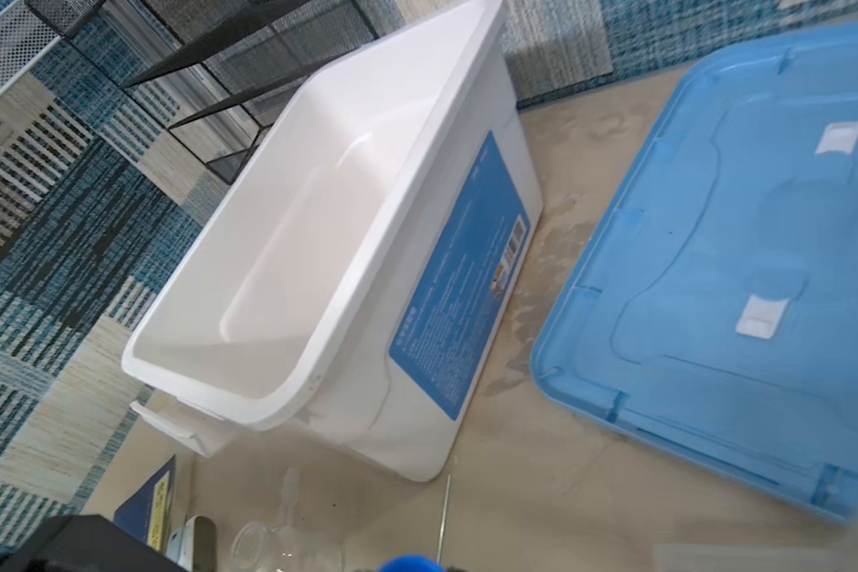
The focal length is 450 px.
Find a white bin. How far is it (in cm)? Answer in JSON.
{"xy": [337, 321], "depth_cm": 22.1}
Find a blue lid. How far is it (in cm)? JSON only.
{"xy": [806, 307], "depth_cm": 26.5}
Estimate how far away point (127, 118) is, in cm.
72.1
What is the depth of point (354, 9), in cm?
54.5
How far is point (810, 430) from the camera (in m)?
0.24
